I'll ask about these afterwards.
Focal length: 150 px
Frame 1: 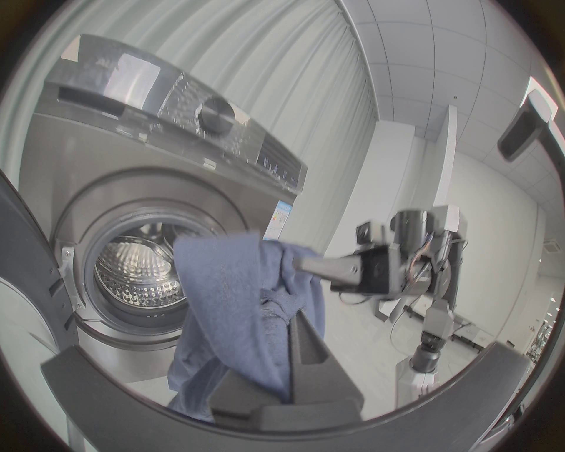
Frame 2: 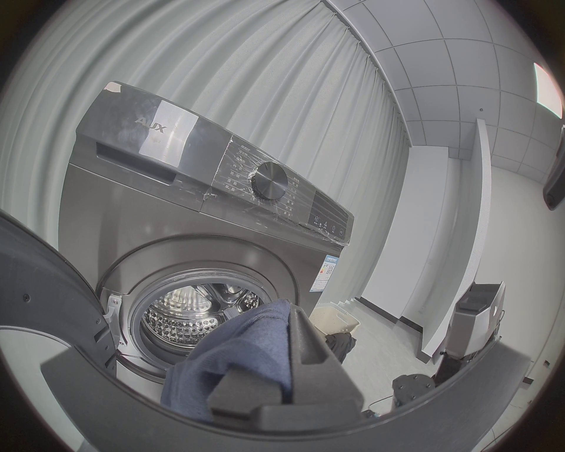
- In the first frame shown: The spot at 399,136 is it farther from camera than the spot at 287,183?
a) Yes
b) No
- a
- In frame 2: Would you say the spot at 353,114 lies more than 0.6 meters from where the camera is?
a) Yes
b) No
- a
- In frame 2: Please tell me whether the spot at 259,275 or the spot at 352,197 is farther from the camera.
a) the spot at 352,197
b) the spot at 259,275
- a
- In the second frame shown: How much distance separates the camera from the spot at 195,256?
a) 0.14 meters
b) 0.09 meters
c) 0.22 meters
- c
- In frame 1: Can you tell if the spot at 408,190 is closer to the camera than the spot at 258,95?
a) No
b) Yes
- a
